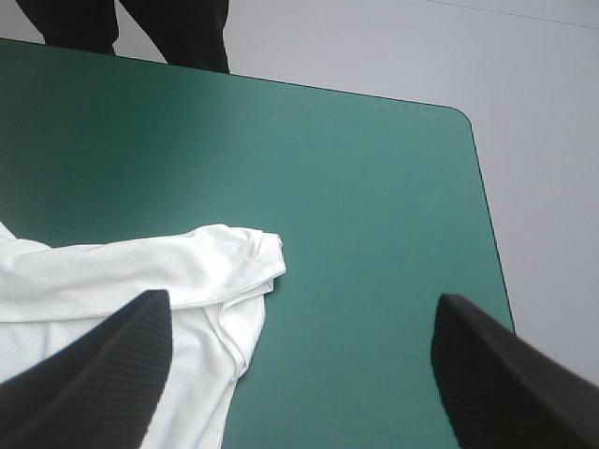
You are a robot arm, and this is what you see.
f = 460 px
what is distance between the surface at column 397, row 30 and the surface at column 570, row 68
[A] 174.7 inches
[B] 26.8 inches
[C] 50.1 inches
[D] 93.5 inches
B
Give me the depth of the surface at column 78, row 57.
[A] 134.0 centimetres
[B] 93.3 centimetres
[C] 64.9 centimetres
C
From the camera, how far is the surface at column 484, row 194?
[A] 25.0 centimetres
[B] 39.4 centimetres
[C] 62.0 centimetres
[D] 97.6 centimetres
C
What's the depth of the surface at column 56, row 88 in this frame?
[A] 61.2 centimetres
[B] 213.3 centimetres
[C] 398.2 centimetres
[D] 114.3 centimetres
A
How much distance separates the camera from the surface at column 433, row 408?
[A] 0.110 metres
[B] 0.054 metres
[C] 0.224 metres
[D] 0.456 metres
D
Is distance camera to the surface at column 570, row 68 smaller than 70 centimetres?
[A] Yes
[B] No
B
